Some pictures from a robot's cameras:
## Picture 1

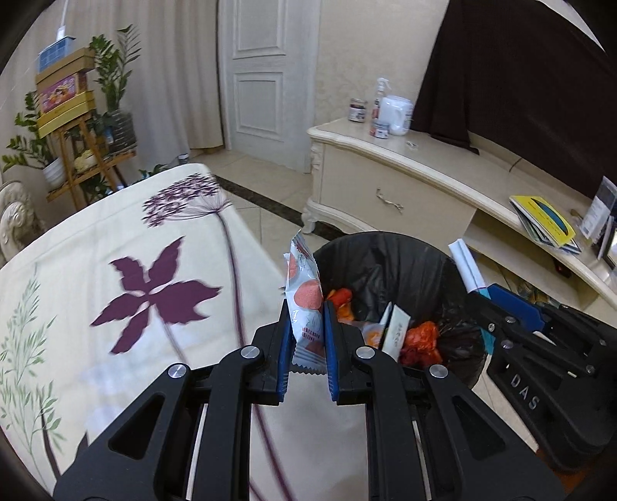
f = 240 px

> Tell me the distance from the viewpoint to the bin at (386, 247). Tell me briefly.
Roughly 35.2 cm from the viewpoint.
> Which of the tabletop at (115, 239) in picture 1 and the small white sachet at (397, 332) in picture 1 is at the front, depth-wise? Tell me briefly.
Looks like the tabletop.
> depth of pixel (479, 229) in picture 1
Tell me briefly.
Maybe 72.3 cm.
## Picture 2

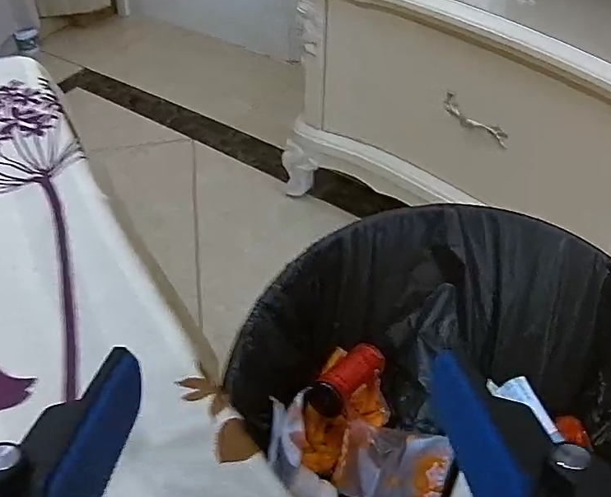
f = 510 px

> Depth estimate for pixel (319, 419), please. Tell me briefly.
Maybe 28.8 cm.
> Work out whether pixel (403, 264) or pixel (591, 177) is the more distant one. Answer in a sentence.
The farther one is pixel (591, 177).
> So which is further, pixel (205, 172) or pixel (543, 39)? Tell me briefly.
pixel (205, 172)
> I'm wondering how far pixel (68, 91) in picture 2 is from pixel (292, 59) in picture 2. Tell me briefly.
roughly 73.8 cm
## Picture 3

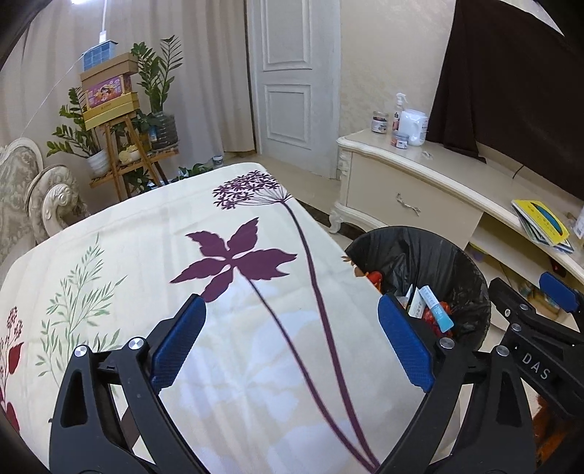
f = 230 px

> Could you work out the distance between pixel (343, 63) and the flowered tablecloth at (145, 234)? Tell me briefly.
~148.9 cm
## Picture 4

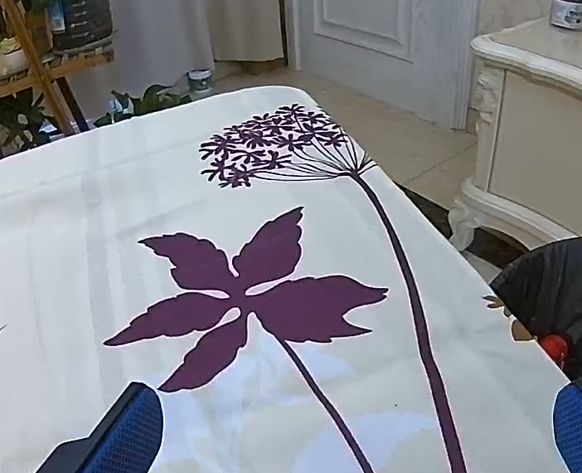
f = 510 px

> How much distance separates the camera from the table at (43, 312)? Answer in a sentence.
The table at (43, 312) sits about 26.1 cm away.
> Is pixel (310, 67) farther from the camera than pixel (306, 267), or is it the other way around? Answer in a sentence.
The farther one is pixel (310, 67).
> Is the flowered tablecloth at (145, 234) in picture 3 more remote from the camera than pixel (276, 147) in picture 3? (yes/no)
no
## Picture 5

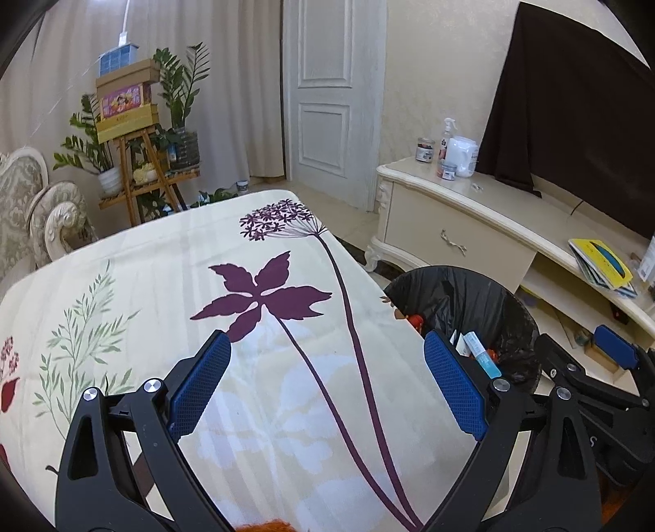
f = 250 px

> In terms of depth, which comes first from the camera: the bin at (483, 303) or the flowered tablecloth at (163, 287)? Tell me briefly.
Looks like the flowered tablecloth.
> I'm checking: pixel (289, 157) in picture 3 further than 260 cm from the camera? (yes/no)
no
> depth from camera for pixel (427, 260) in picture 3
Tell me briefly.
36.5 cm, roughly.
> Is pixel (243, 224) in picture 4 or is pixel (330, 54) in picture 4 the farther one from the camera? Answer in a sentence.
Pixel (330, 54) in picture 4 is farther.
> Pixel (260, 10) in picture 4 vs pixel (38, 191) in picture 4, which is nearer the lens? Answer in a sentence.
Pixel (38, 191) in picture 4 is nearer.
